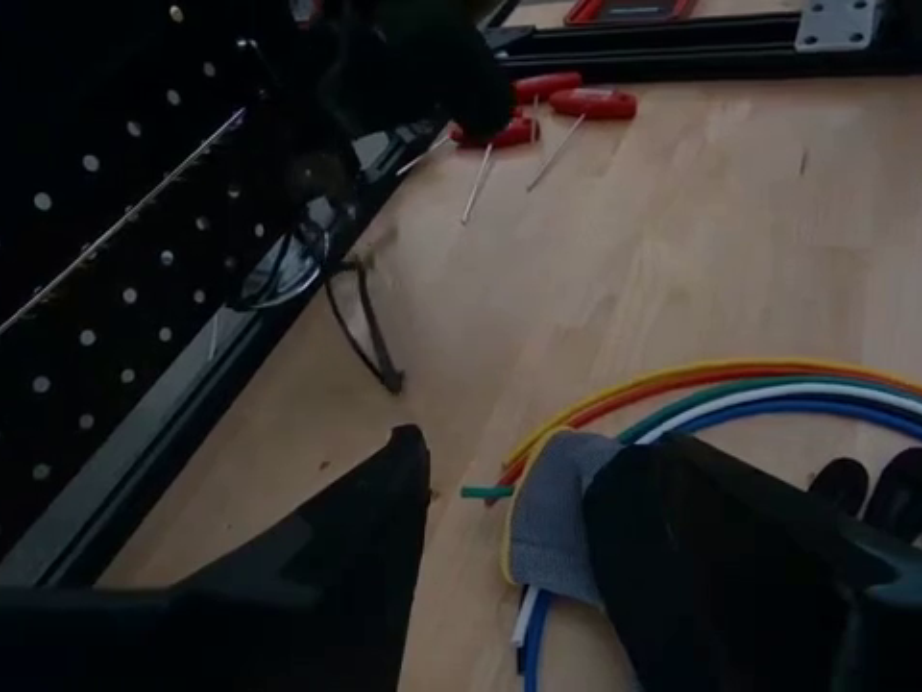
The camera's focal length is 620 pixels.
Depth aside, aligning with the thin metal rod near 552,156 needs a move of 4.3 cm to the right and 3.2 cm up.
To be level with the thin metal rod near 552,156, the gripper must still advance 42.0 cm.
